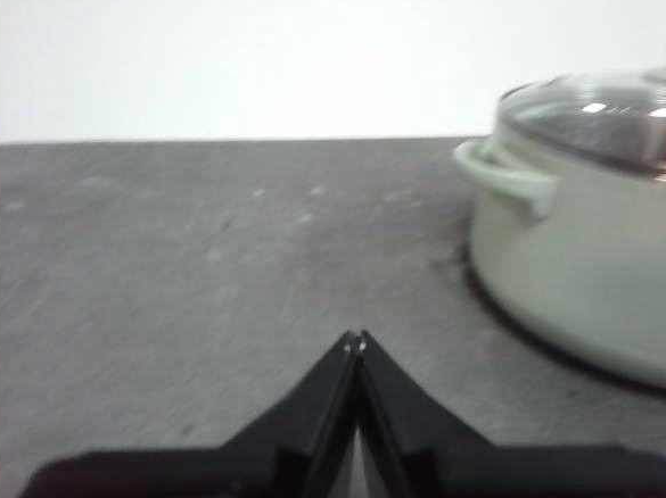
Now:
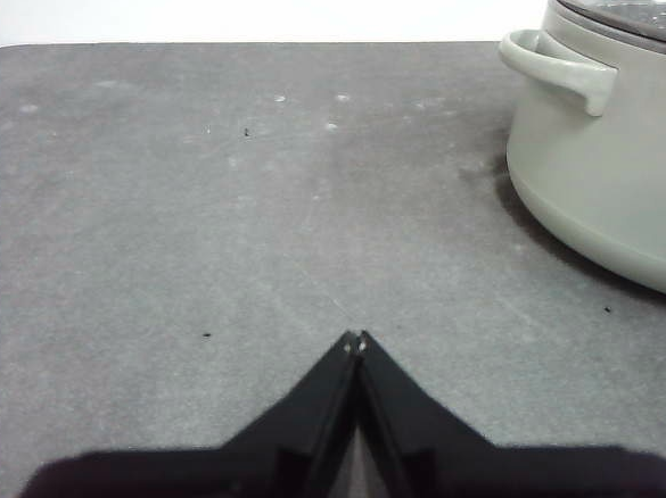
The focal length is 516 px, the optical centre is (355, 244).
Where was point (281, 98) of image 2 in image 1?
[259, 192]
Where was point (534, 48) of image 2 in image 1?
[484, 158]
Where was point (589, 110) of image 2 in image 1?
[534, 214]
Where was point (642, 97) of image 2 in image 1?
[582, 201]
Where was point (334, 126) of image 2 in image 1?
[309, 219]
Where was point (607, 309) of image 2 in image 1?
[571, 393]
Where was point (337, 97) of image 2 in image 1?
[312, 190]
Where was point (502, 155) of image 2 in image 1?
[466, 246]
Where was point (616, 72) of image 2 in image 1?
[557, 181]
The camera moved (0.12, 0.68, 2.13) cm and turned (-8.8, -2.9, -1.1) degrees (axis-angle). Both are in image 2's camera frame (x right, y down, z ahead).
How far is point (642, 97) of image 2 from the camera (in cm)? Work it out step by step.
In image 1: (582, 201)
Lens distortion: small
Without the rotation = (582, 201) rotated by (8.8, 2.9, 1.1) degrees = (622, 122)
Parallax in y = 122 − 97 = 25 px
Pixels from centre = 122 − 244 = -122 px
Depth = (focal length × move down − pixels from centre × move ahead) / parallax = (516 × 0.68 − (-122) × 2.13) / 25 = (350.88 − (-259.86)) / 25 = 610.74 / 25 = 24.4 cm
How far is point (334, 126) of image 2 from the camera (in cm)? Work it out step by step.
In image 1: (309, 219)
Lens distortion: small
Without the rotation = (309, 219) rotated by (8.8, 2.9, 1.1) degrees = (336, 138)
Parallax in y = 138 − 126 = 12 px
Pixels from centre = 138 − 244 = -106 px
Depth = (focal length × move down − pixels from centre × move ahead) / parallax = (516 × 0.68 − (-106) × 2.13) / 12 = (350.88 − (-225.78)) / 12 = 576.66 / 12 = 48.1 cm
